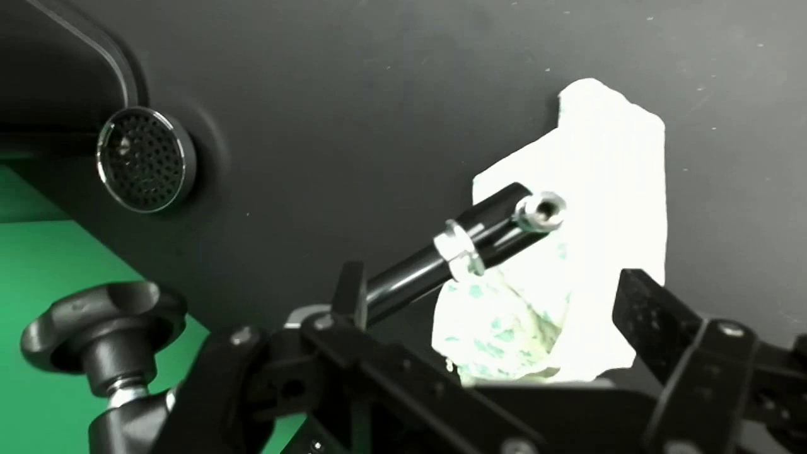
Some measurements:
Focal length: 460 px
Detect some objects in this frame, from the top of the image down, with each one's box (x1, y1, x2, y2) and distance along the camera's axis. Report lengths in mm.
- white cloth: [433, 79, 666, 384]; 340 mm
- round metal strainer: [96, 107, 196, 213]; 397 mm
- black metal tube: [0, 125, 97, 161]; 366 mm
- black metal tube: [367, 245, 451, 327]; 212 mm
- black clamp knob: [21, 282, 187, 397]; 220 mm

